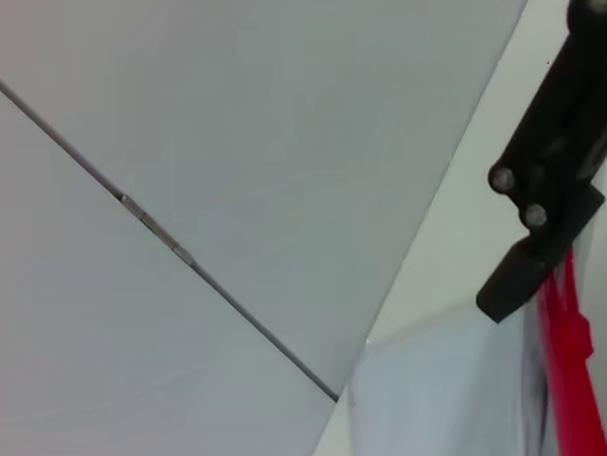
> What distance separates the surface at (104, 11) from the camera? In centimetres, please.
37.4
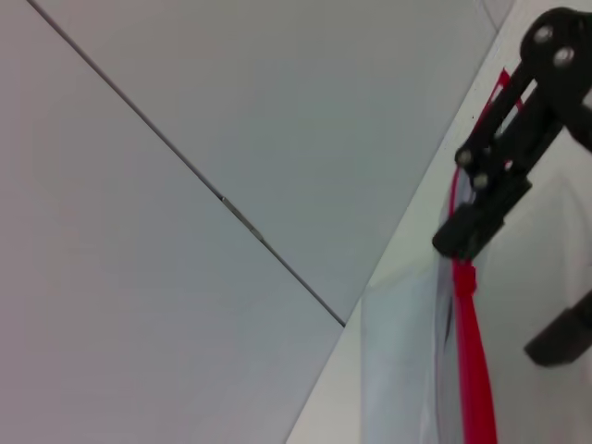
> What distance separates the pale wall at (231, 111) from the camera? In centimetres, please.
39.3
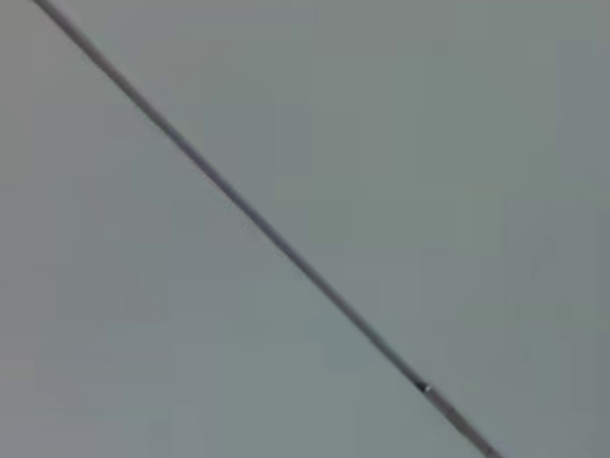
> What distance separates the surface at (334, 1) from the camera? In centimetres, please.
42.0
